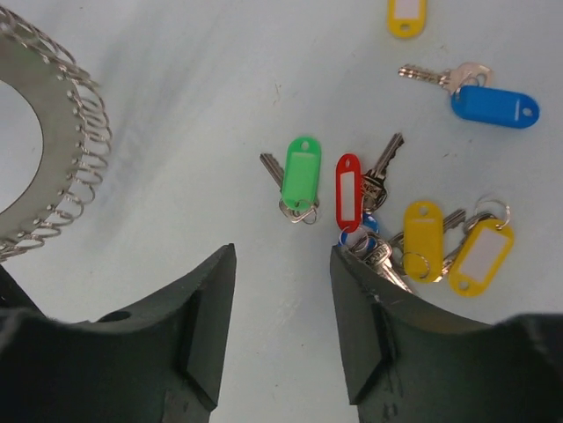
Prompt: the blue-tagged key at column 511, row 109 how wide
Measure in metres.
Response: 0.019 metres

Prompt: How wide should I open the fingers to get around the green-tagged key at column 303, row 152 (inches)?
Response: 0.9 inches

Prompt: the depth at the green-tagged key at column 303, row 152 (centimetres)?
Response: 22.7 centimetres

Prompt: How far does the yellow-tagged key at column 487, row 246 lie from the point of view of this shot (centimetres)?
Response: 19.4 centimetres

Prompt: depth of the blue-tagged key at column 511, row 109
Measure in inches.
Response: 7.5 inches

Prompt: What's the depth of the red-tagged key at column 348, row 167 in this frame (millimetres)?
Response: 212 millimetres

